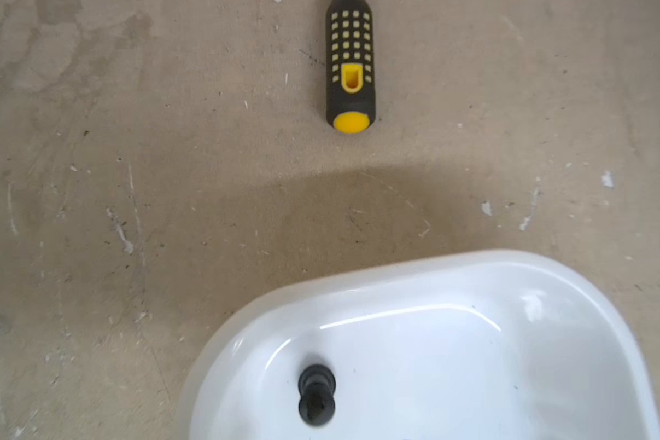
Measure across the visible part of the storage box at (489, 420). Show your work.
Real span ≈ 16.3 cm
Edges: (176, 420), (659, 420)
Span in the image = 659 - 176 = 483 px
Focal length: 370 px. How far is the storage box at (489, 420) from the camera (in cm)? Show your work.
Depth = focal length × real span / span in the image = 370 × 16.3 / 483 = 12.5 cm
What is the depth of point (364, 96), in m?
0.178
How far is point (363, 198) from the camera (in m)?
0.199
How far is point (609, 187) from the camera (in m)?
0.206
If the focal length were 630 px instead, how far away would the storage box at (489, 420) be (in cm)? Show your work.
Depth = focal length × real span / span in the image = 630 × 16.3 / 483 = 21.3 cm
